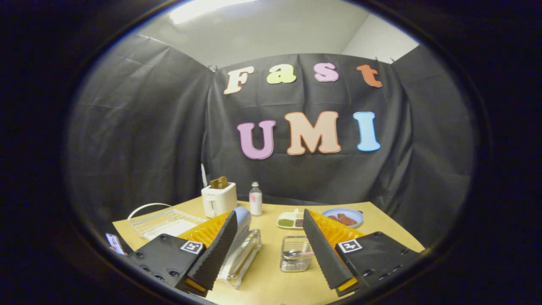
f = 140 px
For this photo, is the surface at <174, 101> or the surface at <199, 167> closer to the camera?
the surface at <174, 101>
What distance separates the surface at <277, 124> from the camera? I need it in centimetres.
around 92.5 cm
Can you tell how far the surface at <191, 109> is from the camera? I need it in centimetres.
around 83.2 cm
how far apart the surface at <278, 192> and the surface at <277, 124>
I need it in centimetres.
around 54.5 cm
